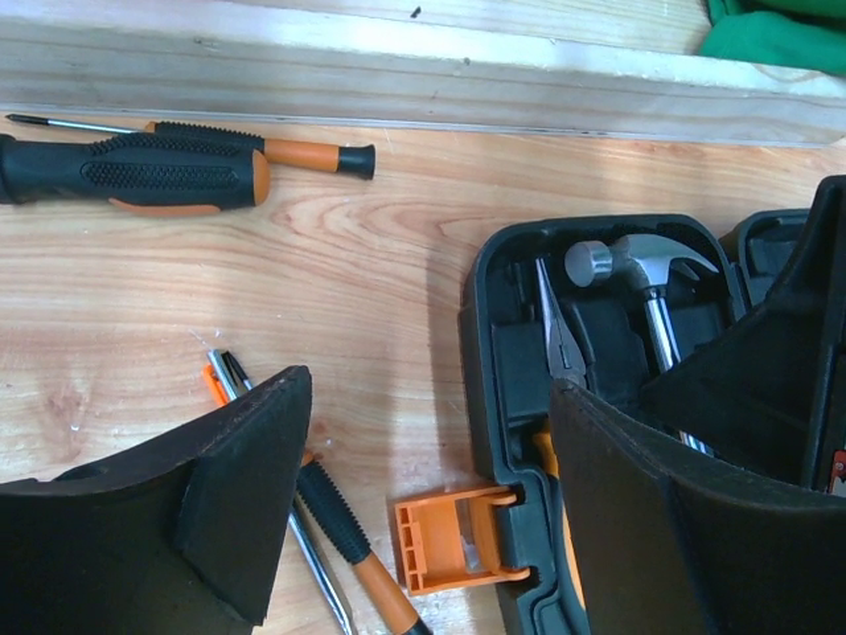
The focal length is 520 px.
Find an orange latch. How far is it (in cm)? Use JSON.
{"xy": [447, 529], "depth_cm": 21.1}
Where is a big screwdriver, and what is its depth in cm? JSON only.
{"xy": [153, 175], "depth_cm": 18.6}
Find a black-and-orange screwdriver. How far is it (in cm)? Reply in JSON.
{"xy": [324, 158], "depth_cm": 22.7}
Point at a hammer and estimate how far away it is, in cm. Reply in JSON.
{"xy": [641, 258], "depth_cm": 23.1}
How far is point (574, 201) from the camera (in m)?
0.279
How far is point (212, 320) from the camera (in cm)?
20.8
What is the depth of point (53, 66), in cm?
18.2
